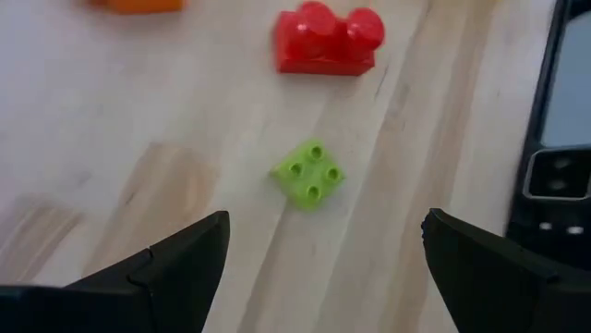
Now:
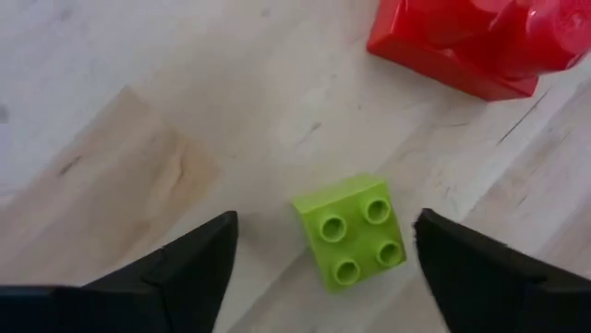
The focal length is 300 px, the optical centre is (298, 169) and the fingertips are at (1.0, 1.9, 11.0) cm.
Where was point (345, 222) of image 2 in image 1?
[302, 164]
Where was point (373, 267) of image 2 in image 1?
[328, 185]
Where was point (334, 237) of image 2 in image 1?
[299, 174]
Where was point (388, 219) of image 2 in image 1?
[325, 155]
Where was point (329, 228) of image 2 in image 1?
[295, 171]
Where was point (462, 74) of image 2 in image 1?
[335, 67]
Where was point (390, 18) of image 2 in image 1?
[281, 51]
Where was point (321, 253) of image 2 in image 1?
[295, 186]
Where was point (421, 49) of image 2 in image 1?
[306, 61]
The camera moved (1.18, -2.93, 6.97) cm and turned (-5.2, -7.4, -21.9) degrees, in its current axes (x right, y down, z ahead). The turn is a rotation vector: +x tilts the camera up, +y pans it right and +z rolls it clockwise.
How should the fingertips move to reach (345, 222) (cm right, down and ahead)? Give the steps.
Same point in image 1: (302, 164)
Lens distortion: small
Without the rotation = (302, 164) rotated by (5.2, 7.4, 21.9) degrees = (347, 146)
Parallax in y = 146 - 222 = -76 px
Pixels from centre = 146 - 169 = -23 px
Depth = (focal length * move down - pixels from centre * move ahead) / parallax = (300 * (-2.93) - (-23) * 6.97) / (-76) = (-879 - (-160.31)) / (-76) = -718.69 / (-76) = 9.5 cm
Right of the camera = (x - centre x) * depth / focal length = (345 - 298) * 9.5 / 300 = 1.5 cm
Down from the camera = (y - centre y) * depth / focal length = (222 - 169) * 9.5 / 300 = 1.7 cm
From the fingertips = (right, down, depth) - fingertips = (1.5, 1.7, 9.5) - (1.0, 1.9, 11.0) = (0.5, -0.2, -1.5) cm
Between the fingers? yes
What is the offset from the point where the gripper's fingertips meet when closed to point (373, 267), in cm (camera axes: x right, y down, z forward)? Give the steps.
Same point in image 1: (328, 185)
Lens distortion: small
Without the rotation = (328, 185) rotated by (5.2, 7.4, 21.9) degrees = (364, 176)
Parallax in y = 176 - 267 = -91 px
Pixels from centre = 176 - 169 = 7 px
Depth = (focal length * move down - pixels from centre * move ahead) / parallax = (300 * (-2.93) - 7 * 6.97) / (-91) = (-879 - 48.79) / (-91) = -927.79 / (-91) = 10.2 cm
Right of the camera = (x - centre x) * depth / focal length = (373 - 298) * 10.2 / 300 = 2.5 cm
Down from the camera = (y - centre y) * depth / focal length = (267 - 169) * 10.2 / 300 = 3.3 cm
From the fingertips = (right, down, depth) - fingertips = (2.5, 3.3, 10.2) - (1.0, 1.9, 11.0) = (1.5, 1.4, -0.8) cm
Between the fingers? maybe
